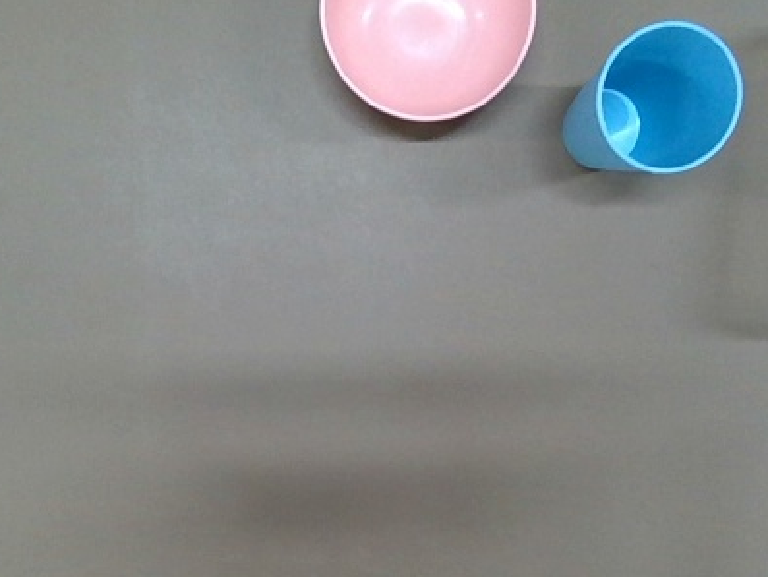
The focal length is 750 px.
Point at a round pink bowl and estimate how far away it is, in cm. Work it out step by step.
Location: (428, 4)
Opposite edges: (320, 9), (534, 9)
Size in the image = 534 - 320 = 214 px
Actual size: about 13.4 cm
Distance = focal length * actual size / size in the image = 750 * 13.4 / 214 = 47.0 cm
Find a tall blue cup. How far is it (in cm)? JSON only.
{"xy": [656, 95], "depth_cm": 48.8}
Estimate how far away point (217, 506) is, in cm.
56.3
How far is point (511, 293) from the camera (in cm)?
53.9
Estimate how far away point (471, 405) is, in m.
0.551
